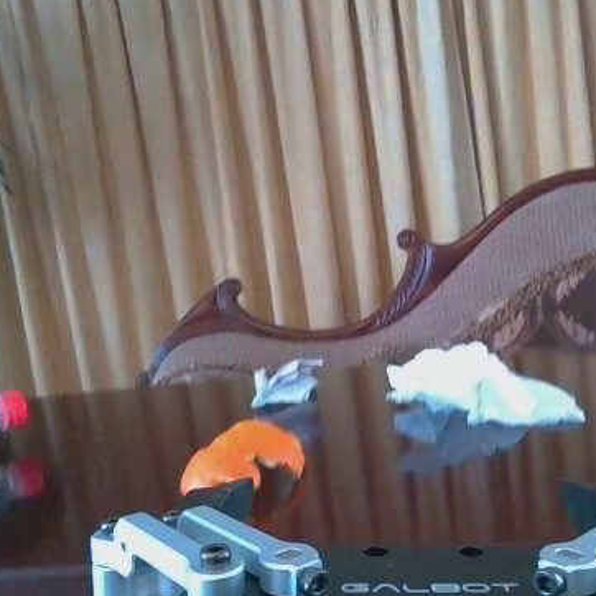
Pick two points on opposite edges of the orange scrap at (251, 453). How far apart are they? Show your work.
Actual span: about 6.7 cm
Opposite edges: (191, 458), (301, 450)
Apparent span = sqrt((301 - 191)^2 + (458 - 450)^2) = 110 px
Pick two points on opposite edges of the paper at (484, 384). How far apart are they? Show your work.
Actual span: about 13.3 cm
Opposite edges: (391, 384), (550, 384)
Apparent span = 550 - 391 = 159 px
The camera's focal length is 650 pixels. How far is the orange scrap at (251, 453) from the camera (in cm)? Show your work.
Depth = focal length * actual span / apparent span = 650 * 6.7 / 110 = 39.6 cm
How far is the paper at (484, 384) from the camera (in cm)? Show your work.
Depth = focal length * actual span / apparent span = 650 * 13.3 / 159 = 54.4 cm
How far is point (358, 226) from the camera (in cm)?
240.8
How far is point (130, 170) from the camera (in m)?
2.484
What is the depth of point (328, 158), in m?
2.388
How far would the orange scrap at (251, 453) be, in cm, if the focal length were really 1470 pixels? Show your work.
Depth = focal length * actual span / apparent span = 1470 * 6.7 / 110 = 89.5 cm
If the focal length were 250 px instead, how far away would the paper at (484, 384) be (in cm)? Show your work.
Depth = focal length * actual span / apparent span = 250 * 13.3 / 159 = 20.9 cm
